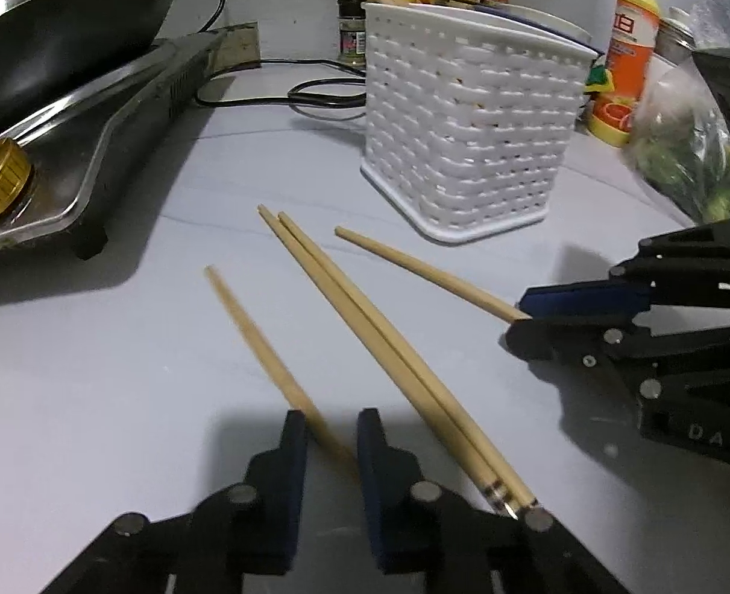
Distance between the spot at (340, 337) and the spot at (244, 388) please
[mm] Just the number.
45
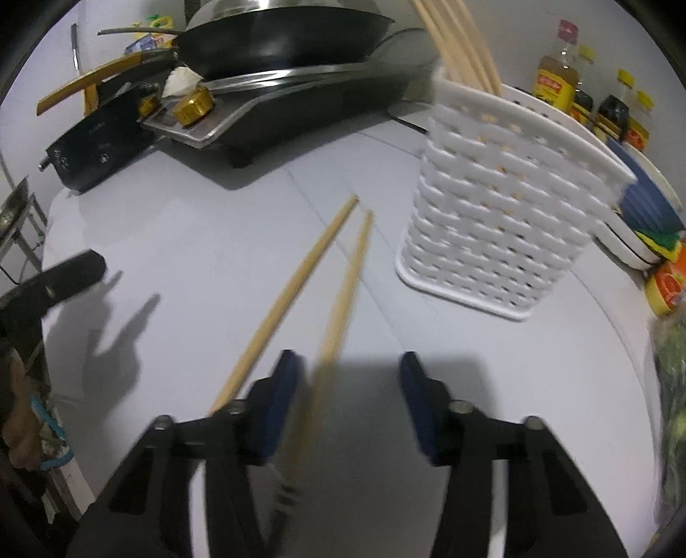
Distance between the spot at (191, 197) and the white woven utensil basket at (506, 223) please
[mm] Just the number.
259
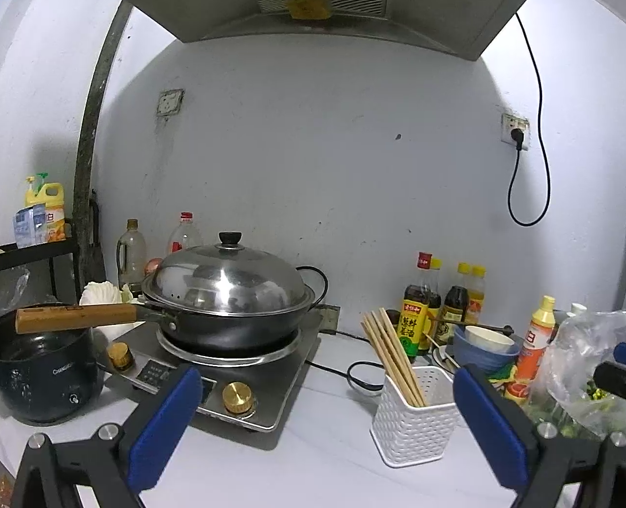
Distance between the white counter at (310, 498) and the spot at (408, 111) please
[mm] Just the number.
829
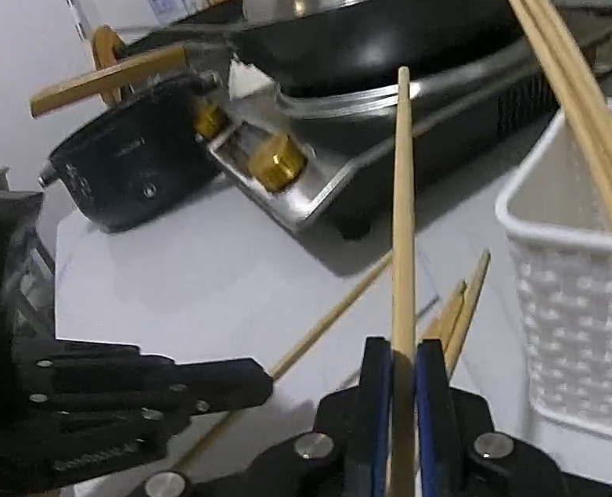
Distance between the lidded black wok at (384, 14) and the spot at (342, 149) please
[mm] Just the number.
106
